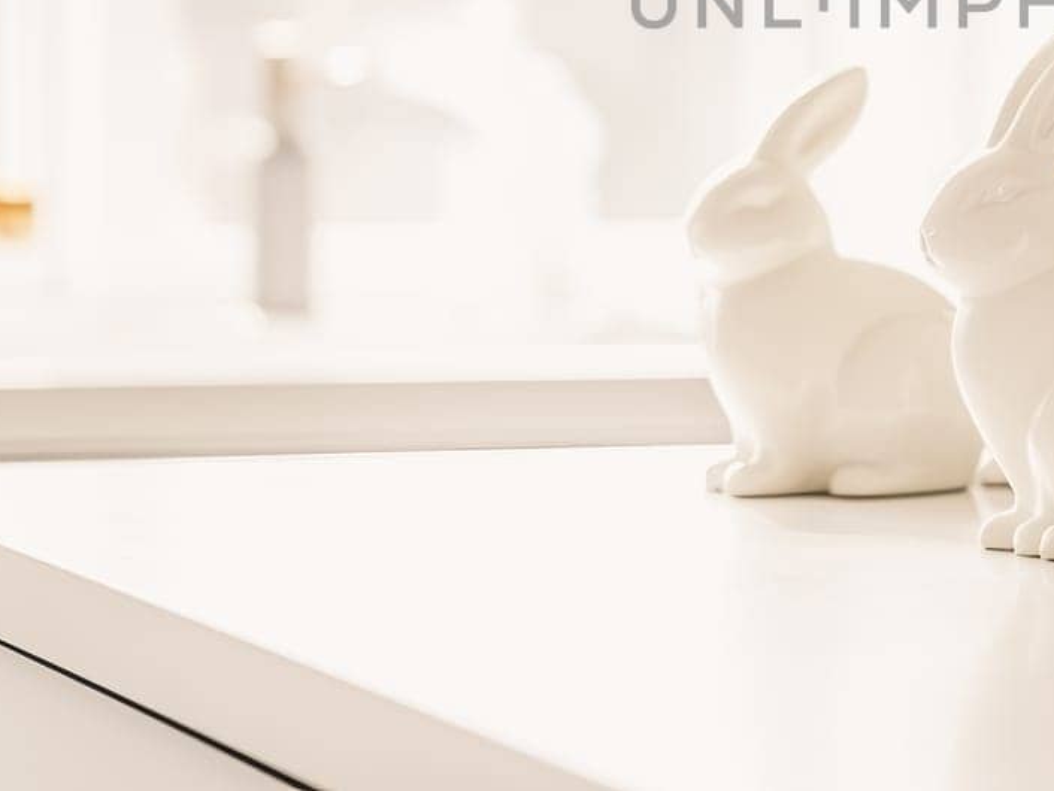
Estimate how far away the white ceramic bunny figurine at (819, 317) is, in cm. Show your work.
Edge pixels: (846, 69), (881, 496)
Real span ~ 11.8 cm
Span in pixels = sqrt((881 - 846)**2 + (496 - 69)**2) = 428 px
Focal length ~ 6720 px
Distance from the camera = focal length * real span / span in pixels = 6720 * 11.8 / 428 = 185.3 cm
